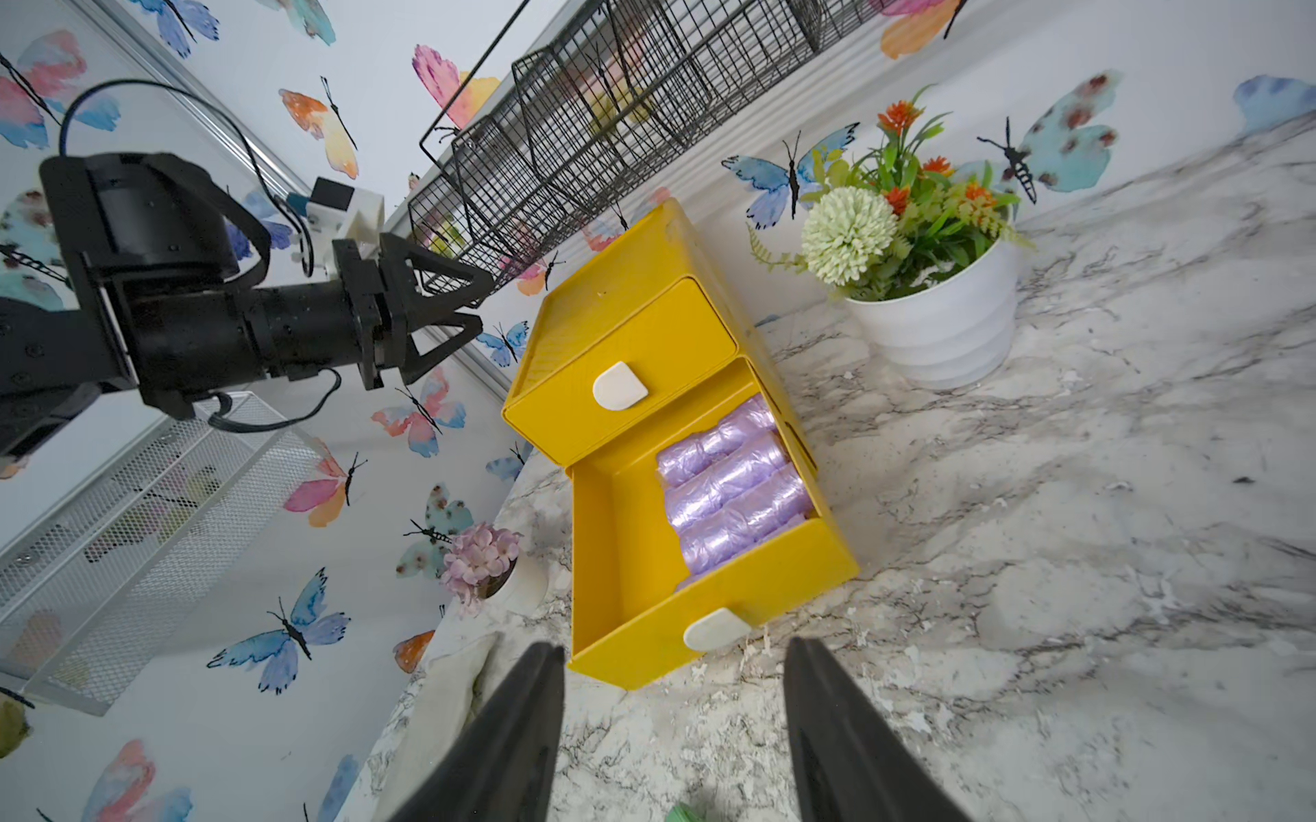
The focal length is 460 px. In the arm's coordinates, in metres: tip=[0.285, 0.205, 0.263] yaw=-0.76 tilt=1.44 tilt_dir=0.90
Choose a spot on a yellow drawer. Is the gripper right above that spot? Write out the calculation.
Yellow drawer: pixel (674, 344)
Going straight down, the gripper lands: below the image
Offset right in the image ≈ -0.032 m
Offset up in the image ≈ 0.256 m
Image right, in the arm's axes = (cos(yaw), sin(yaw)) = (cos(-0.76), sin(-0.76)) = (0.725, -0.689)
Image up, in the arm's axes = (-sin(yaw), cos(yaw)) = (0.689, 0.725)
Move = offset right × image right + offset up × image up = -0.032 × (0.725, -0.689) + 0.256 × (0.689, 0.725) = (0.153, 0.208) m
New position = tip + move = (0.285, 0.205) + (0.153, 0.208) = (0.438, 0.413) m
Distance to move = √(0.153² + 0.208²) = 0.258 m
Lined up (within 0.02 m)? 0.258 ≥ 0.02, so no
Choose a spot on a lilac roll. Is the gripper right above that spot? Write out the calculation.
Lilac roll: pixel (696, 498)
Going straight down, the gripper lands: below the image
Offset right in the image ≈ -0.071 m
Offset up in the image ≈ 0.198 m
Image right, in the arm's axes = (cos(yaw), sin(yaw)) = (cos(-0.76), sin(-0.76)) = (0.725, -0.689)
Image up, in the arm's axes = (-sin(yaw), cos(yaw)) = (0.689, 0.725)
Move = offset right × image right + offset up × image up = -0.071 × (0.725, -0.689) + 0.198 × (0.689, 0.725) = (0.085, 0.192) m
New position = tip + move = (0.285, 0.205) + (0.085, 0.192) = (0.370, 0.397) m
Distance to move = √(0.085² + 0.192²) = 0.210 m
Lined up (within 0.02 m)? 0.210 ≥ 0.02, so no
